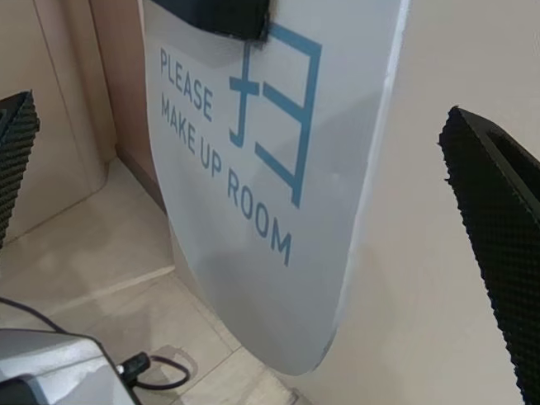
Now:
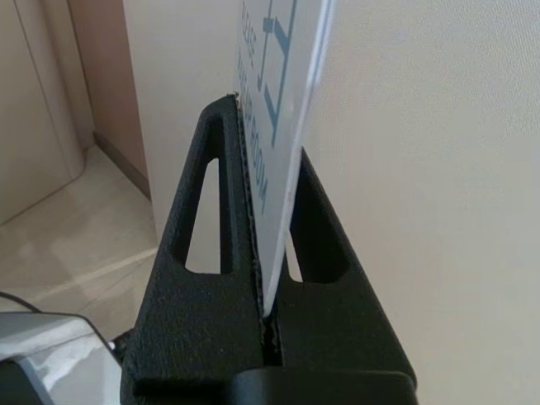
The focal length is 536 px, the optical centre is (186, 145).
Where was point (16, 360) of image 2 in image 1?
[25, 379]
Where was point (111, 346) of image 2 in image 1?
[119, 370]
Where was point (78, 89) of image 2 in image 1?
[101, 103]
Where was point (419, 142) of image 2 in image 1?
[437, 192]
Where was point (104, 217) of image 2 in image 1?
[122, 232]
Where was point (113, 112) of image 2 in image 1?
[135, 127]
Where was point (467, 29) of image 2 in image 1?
[489, 84]
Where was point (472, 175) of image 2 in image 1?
hidden
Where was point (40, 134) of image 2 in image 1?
[62, 147]
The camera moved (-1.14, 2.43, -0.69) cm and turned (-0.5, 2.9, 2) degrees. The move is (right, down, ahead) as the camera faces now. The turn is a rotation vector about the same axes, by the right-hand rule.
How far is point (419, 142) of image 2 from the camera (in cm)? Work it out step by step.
Same point in image 1: (437, 192)
Lens distortion: small
With the camera's turn undone = (437, 192) rotated by (0.5, -2.9, -2) degrees = (406, 178)
Disparity in y = 178 − 142 = 36 px
Pixels from centre = 178 − 145 = 33 px
Depth = (focal length × move down − pixels from centre × move ahead) ÷ disparity = (536 × 2.43 − 33 × (-0.69)) ÷ 36 = (1302.48 − (-22.77)) ÷ 36 = 1325.25 ÷ 36 = 36.8 cm
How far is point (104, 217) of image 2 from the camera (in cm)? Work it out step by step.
Same point in image 1: (122, 232)
Lens distortion: small
With the camera's turn undone = (122, 232) rotated by (0.5, -2.9, -2) degrees = (97, 230)
Disparity in y = 230 − 217 = 13 px
Pixels from centre = 230 − 145 = 85 px
Depth = (focal length × move down − pixels from centre × move ahead) ÷ disparity = (536 × 2.43 − 85 × (-0.69)) ÷ 13 = (1302.48 − (-58.65)) ÷ 13 = 1361.13 ÷ 13 = 104.7 cm
